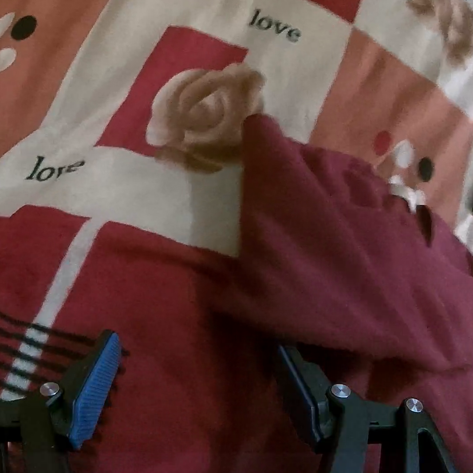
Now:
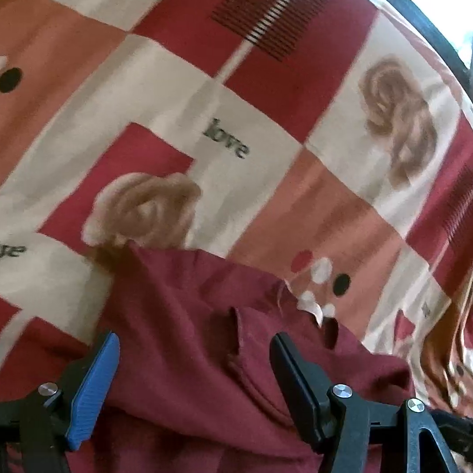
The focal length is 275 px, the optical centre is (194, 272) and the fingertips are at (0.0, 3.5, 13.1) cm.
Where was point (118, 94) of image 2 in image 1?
[146, 5]
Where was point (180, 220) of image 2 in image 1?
[250, 108]
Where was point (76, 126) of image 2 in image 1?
[109, 45]
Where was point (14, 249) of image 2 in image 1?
[71, 166]
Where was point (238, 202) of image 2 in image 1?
[304, 85]
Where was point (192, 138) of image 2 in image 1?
[239, 30]
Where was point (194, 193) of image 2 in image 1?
[257, 80]
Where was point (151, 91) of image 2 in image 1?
out of view
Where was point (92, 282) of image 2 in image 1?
[169, 179]
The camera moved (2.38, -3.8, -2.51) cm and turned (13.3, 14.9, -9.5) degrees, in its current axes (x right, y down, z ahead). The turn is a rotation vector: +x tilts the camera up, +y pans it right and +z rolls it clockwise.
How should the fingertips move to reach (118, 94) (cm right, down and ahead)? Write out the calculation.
Same point in image 1: (146, 5)
Lens distortion: too large to triangulate
Estimated depth: about 24.1 cm
Right of the camera: about -8.1 cm
Down from the camera: about -19.1 cm
From the fingertips = (right, down, depth) - fingertips = (-8.1, -19.1, 24.1) - (0.0, 3.5, 13.1) = (-8.1, -22.6, 11.0) cm
Between the fingers? no
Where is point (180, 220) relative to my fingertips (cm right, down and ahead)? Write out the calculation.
Same point in image 1: (250, 108)
Lens distortion: too large to triangulate
Estimated depth: about 28.2 cm
Right of the camera = (x - centre x) * depth / focal length = (180 - 194) * 28.2 / 275 = -1.4 cm
Down from the camera = (y - centre y) * depth / focal length = (220 - 272) * 28.2 / 275 = -5.3 cm
From the fingertips = (right, down, depth) - fingertips = (-1.4, -5.3, 28.2) - (0.0, 3.5, 13.1) = (-1.4, -8.8, 15.1) cm
Between the fingers? no
